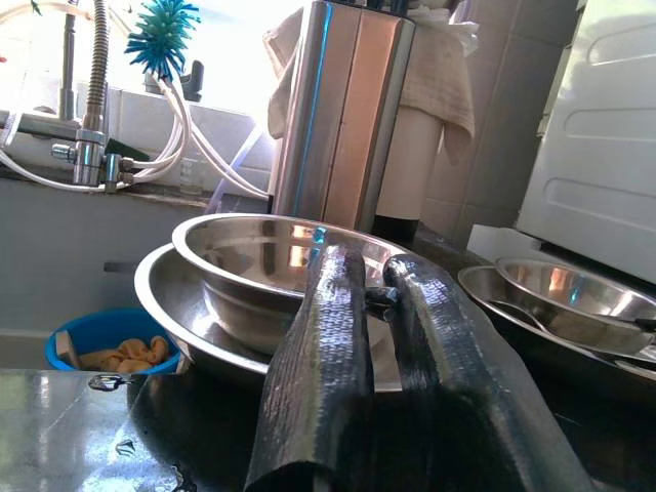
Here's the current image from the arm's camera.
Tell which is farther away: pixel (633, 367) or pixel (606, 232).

pixel (606, 232)

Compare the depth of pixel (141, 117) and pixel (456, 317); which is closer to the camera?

pixel (456, 317)

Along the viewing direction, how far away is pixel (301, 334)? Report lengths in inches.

about 2.6 in

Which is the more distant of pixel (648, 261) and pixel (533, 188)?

pixel (533, 188)

